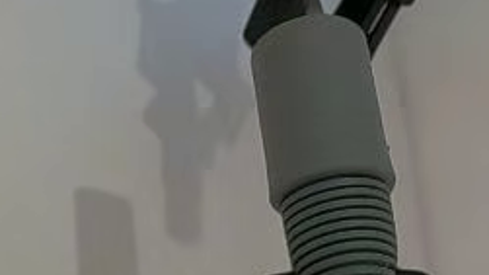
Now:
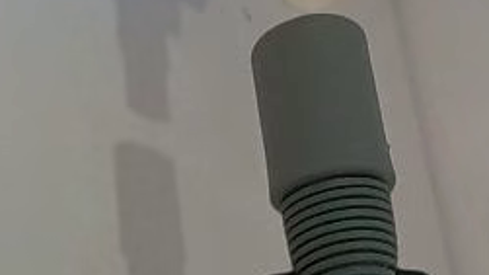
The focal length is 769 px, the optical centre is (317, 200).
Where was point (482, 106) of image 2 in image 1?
[483, 224]
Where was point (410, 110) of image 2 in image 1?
[417, 223]
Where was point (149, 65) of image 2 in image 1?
[184, 195]
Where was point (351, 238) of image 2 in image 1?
moved
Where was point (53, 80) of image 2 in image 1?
[107, 213]
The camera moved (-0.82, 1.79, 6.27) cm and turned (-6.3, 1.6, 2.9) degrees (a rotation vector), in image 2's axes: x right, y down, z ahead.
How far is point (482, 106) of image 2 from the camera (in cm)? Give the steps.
Same point in image 1: (483, 224)
Lens distortion: small
Corrected for the turn = (483, 224) rotated by (6.3, -1.6, -2.9) degrees = (460, 132)
Parallax in y = 132 - 106 = 26 px
Pixels from centre = 132 - 200 = -68 px
Depth = (focal length * move down - pixels from centre * move ahead) / parallax = (769 * 1.79 - (-68) * 6.27) / 26 = (1376.51 - (-426.36)) / 26 = 1802.87 / 26 = 69.3 cm
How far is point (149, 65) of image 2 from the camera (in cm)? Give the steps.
Same point in image 1: (184, 195)
Lens distortion: small
Corrected for the turn = (184, 195) rotated by (6.3, -1.6, -2.9) degrees = (159, 117)
Parallax in y = 117 - 65 = 52 px
Pixels from centre = 117 - 200 = -83 px
Depth = (focal length * move down - pixels from centre * move ahead) / parallax = (769 * 1.79 - (-83) * 6.27) / 52 = (1376.51 - (-520.41)) / 52 = 1896.92 / 52 = 36.5 cm
